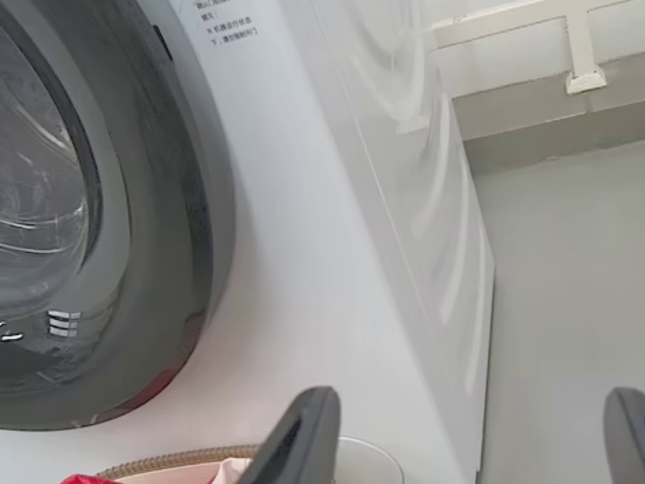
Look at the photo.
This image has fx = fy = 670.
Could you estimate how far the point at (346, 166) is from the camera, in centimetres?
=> Close to 45.1 centimetres.
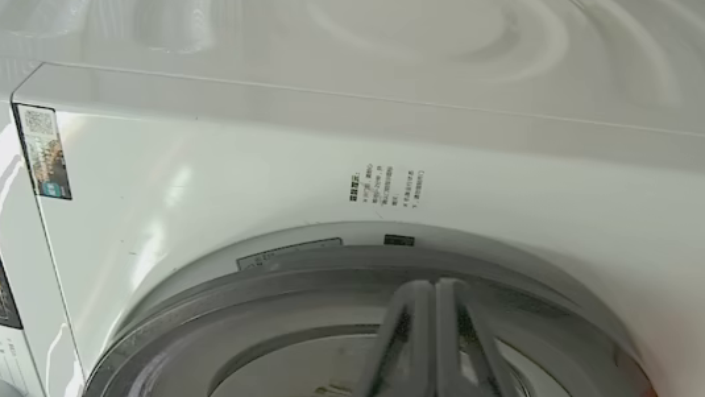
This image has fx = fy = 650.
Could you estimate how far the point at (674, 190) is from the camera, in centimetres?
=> Close to 40.8 centimetres.
